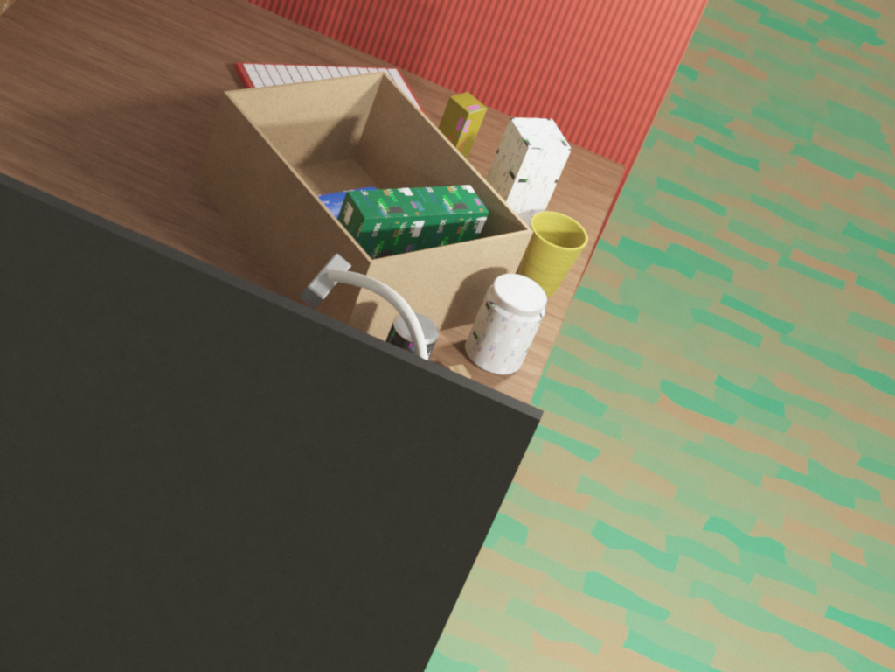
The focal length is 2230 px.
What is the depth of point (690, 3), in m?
3.61
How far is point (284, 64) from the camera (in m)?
3.68
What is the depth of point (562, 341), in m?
4.50
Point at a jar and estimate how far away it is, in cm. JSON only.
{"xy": [506, 324], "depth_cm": 318.9}
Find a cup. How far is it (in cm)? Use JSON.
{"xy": [551, 249], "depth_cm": 336.1}
